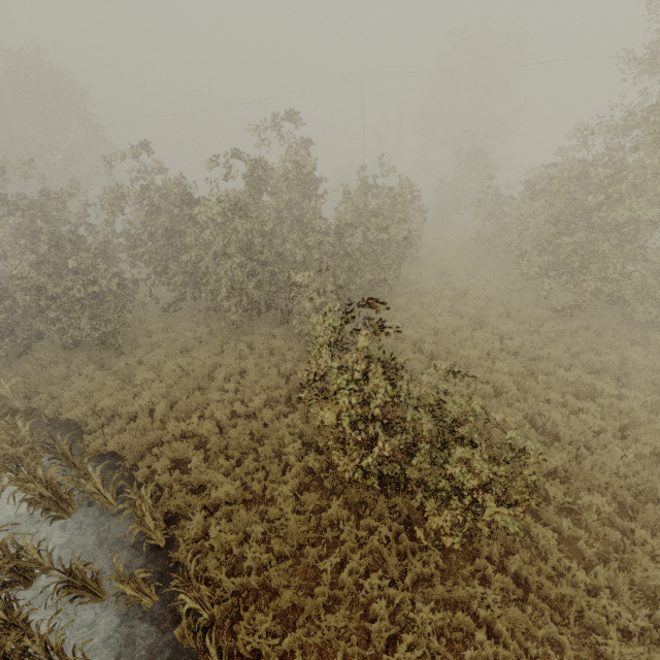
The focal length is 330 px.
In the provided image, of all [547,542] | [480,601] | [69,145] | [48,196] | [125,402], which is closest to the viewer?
[480,601]

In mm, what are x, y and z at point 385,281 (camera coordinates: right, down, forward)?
(2628, -2333, 15719)

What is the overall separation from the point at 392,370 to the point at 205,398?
658cm

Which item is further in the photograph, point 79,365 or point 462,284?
point 462,284

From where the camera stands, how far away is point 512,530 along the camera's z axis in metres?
4.87

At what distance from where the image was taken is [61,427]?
10398 millimetres

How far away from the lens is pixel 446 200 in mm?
23422

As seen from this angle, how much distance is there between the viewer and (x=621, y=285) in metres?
10.2

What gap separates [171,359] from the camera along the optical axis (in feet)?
41.1

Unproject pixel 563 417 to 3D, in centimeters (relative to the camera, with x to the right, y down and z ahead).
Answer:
(616, 230, 870)

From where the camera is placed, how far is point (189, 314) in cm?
1611

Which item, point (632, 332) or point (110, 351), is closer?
point (632, 332)

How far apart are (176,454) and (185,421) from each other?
62.3 inches

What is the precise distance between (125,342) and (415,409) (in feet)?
42.6

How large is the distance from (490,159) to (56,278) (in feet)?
87.8

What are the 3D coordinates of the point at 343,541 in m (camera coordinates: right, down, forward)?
(0.28, 4.30, 6.70)

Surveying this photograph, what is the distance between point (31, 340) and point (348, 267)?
13.8 metres

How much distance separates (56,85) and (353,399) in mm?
33531

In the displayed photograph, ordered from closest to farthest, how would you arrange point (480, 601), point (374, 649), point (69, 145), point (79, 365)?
1. point (374, 649)
2. point (480, 601)
3. point (79, 365)
4. point (69, 145)

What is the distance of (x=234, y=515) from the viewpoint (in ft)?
23.5

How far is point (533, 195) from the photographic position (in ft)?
44.3

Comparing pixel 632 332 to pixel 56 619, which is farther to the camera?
pixel 632 332

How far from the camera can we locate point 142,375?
1126 cm
